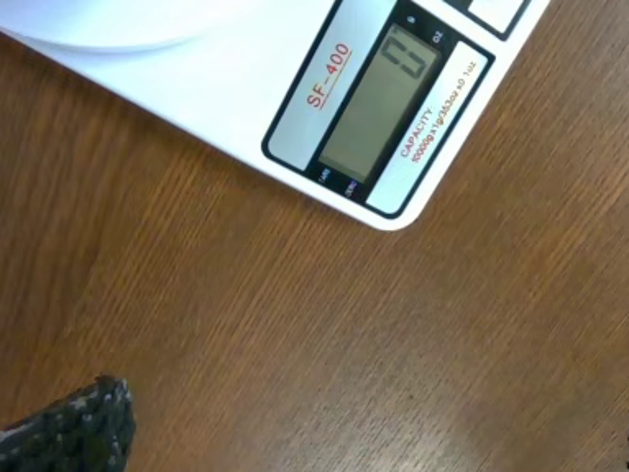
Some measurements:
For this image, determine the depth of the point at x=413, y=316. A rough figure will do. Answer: I'd say 22 centimetres.
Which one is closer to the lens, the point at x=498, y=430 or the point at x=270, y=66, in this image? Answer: The point at x=270, y=66 is in front.
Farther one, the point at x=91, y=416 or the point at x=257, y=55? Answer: The more distant is the point at x=257, y=55.
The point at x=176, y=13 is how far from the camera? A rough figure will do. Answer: The point at x=176, y=13 sits about 16 centimetres away.
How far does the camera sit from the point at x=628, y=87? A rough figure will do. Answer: Roughly 19 centimetres.
